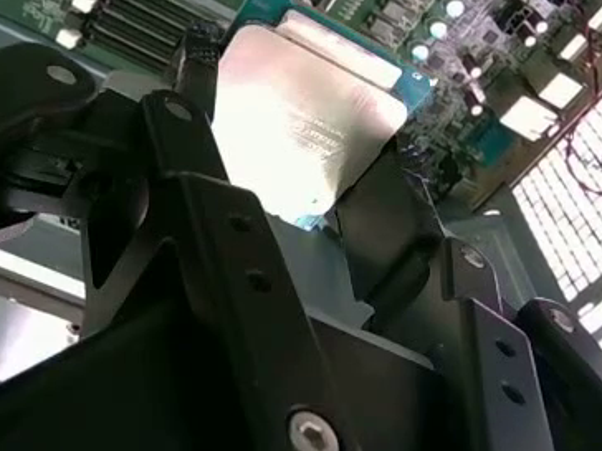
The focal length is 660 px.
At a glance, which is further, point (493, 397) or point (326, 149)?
point (326, 149)

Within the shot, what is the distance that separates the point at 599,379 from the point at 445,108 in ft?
0.85

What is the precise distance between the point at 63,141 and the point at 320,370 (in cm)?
5.3

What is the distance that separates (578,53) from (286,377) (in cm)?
29.5

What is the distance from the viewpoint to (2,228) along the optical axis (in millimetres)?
96

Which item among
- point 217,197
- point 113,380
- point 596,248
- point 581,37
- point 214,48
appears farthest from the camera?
point 581,37

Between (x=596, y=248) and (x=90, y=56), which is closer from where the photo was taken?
(x=596, y=248)

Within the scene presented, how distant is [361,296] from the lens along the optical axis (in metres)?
0.14

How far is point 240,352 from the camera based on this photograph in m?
0.07

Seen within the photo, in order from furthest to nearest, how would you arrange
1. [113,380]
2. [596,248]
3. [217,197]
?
1. [596,248]
2. [217,197]
3. [113,380]

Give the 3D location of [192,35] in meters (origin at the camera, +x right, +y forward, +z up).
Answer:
(-0.023, 0.136, 0.041)

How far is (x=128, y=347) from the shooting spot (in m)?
0.07

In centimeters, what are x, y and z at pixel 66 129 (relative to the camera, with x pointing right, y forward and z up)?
(-3.6, 9.7, 1.5)

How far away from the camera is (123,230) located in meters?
0.10

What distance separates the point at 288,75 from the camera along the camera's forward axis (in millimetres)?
137

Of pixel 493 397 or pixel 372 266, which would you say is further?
pixel 372 266

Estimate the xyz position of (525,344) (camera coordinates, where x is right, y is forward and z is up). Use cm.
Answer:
(3.2, 10.0, -1.7)

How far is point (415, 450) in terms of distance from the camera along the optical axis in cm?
8.0

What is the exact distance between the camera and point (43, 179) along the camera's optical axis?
0.10 metres

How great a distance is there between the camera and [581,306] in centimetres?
27.5

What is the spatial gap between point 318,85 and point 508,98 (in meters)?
0.21

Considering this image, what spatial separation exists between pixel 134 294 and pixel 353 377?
32mm

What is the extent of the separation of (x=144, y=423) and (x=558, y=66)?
295 millimetres
